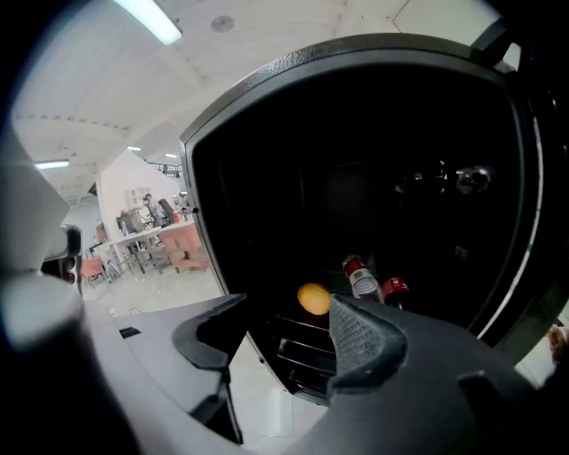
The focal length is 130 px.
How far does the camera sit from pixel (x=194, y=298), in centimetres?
Close to 138.7 centimetres.
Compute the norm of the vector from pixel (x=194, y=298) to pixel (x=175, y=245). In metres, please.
Best guess: 0.961 metres.
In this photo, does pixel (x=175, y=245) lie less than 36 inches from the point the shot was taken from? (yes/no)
No.
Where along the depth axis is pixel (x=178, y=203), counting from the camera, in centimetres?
About 504.3 centimetres.
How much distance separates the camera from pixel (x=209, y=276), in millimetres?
1803 millimetres, roughly.
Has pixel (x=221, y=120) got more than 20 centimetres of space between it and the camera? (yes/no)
No.
